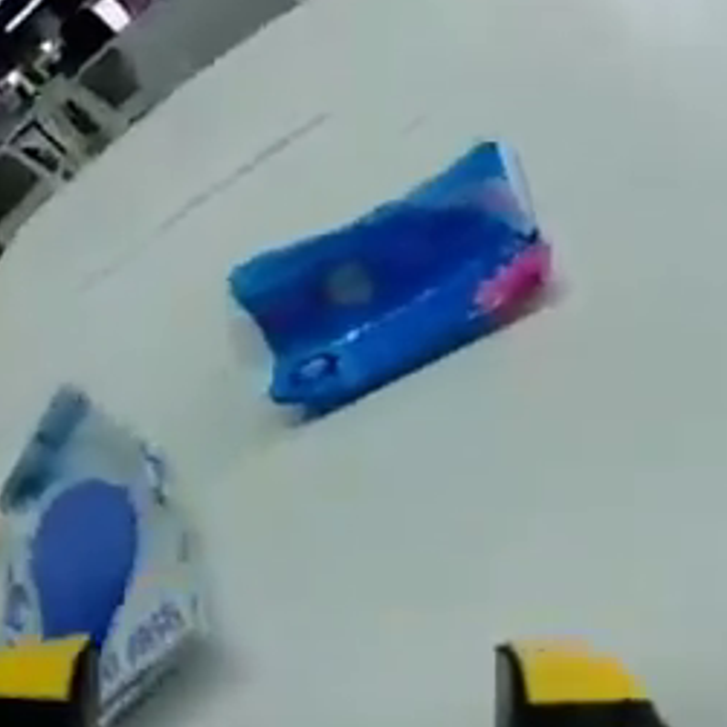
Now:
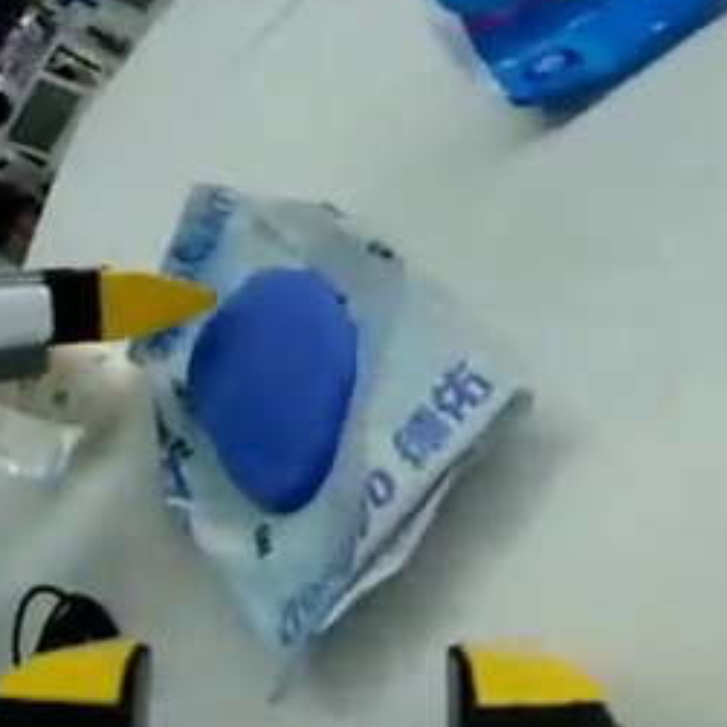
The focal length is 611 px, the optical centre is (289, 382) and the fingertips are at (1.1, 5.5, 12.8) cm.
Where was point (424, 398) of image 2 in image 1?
[147, 617]
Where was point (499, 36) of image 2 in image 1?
[287, 334]
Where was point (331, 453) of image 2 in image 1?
[106, 627]
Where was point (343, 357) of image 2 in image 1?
[123, 563]
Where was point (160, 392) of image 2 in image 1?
[15, 540]
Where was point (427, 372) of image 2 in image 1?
[153, 599]
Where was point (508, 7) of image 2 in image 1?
[297, 311]
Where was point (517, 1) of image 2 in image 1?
[305, 307]
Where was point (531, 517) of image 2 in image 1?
[201, 709]
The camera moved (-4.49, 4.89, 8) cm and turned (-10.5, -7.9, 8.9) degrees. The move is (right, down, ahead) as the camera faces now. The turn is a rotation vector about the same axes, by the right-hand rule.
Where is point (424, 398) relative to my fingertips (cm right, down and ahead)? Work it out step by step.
In image 1: (147, 617)
Lens distortion: large, but it has little effect on this depth
Corrected for the turn = (147, 617) rotated by (10.5, 7.9, -8.9) degrees = (265, 504)
Shift in x = 265 - 424 = -159 px
Pixels from centre = 265 - 289 = -24 px
Depth = (focal length * move right - pixels from centre * move ahead) / shift = (611 * (-4.49) - (-24) * 8) / (-159) = (-2743.39 - (-192)) / (-159) = -2551.39 / (-159) = 16.0 cm
Right of the camera = (x - centre x) * depth / focal length = (424 - 289) * 16.0 / 611 = 3.5 cm
Down from the camera = (y - centre y) * depth / focal length = (398 - 382) * 16.0 / 611 = 0.4 cm
From the fingertips = (right, down, depth) - fingertips = (3.5, 0.4, 16.0) - (1.1, 5.5, 12.8) = (2.4, -5.1, 3.2) cm
Between the fingers? no
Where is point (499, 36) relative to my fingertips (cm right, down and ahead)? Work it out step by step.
In image 1: (287, 334)
Lens distortion: too large to triangulate
Depth by eye ~ 17.8 cm
Right of the camera ~ 7.3 cm
Down from the camera ~ -12.0 cm
From the fingertips = (right, down, depth) - fingertips = (7.3, -12.0, 17.8) - (1.1, 5.5, 12.8) = (6.2, -17.5, 5.0) cm
Between the fingers? no
